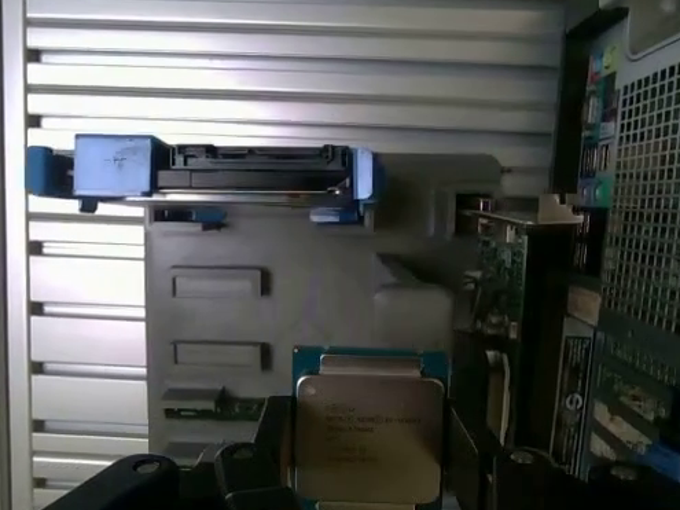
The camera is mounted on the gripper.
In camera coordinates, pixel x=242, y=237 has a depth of 33.1 cm.
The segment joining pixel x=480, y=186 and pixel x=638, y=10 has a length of 11.7 cm.
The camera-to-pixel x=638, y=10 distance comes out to 26.2 cm.
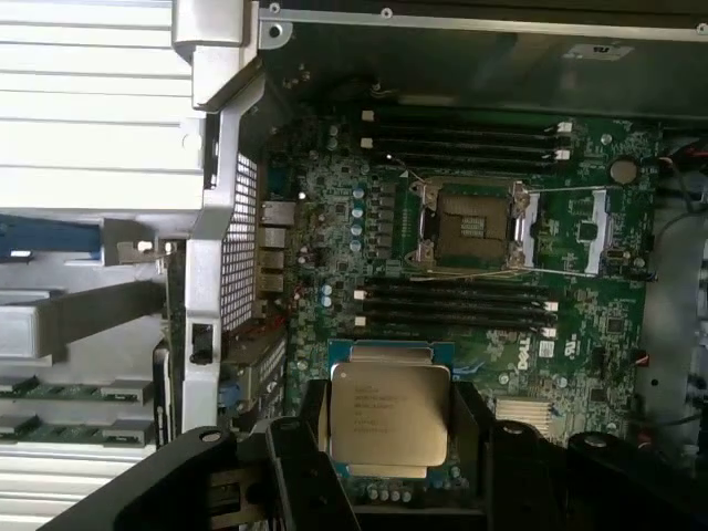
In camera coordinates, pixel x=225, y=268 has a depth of 22.3 cm.
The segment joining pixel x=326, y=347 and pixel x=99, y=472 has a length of 23.7 cm.
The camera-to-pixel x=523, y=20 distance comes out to 19.2 cm.
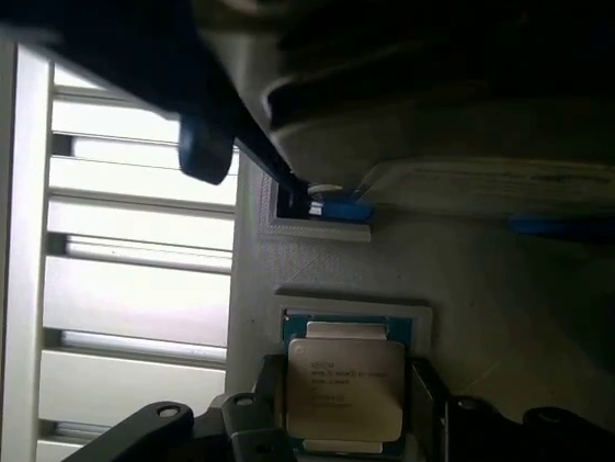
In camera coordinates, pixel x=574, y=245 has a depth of 16.0 cm.
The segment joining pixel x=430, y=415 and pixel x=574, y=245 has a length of 9.0 cm.
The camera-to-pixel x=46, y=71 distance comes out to 17.0 cm.
